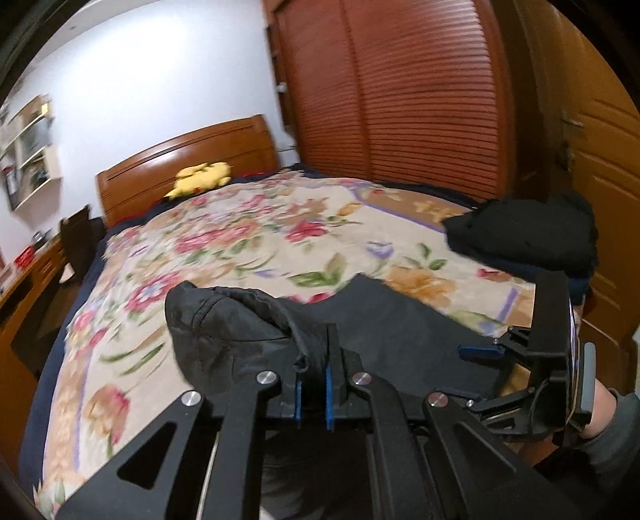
[request] How far does the floral blanket seen at [248, 248] sit from the surface at [146, 211], in metres? A rough figure will do.
[reply] around 1.3m
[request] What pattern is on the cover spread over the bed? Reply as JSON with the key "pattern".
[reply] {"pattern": "floral"}
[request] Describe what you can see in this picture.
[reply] A gripper reaches over a bed with a flowery cover and dark clothing on it, in a bedroom with a wooden headboard, a yellow soft toy, a slatted wooden wardrobe and a person's hand at the right edge.
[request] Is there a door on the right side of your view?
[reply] Yes, a wooden one.
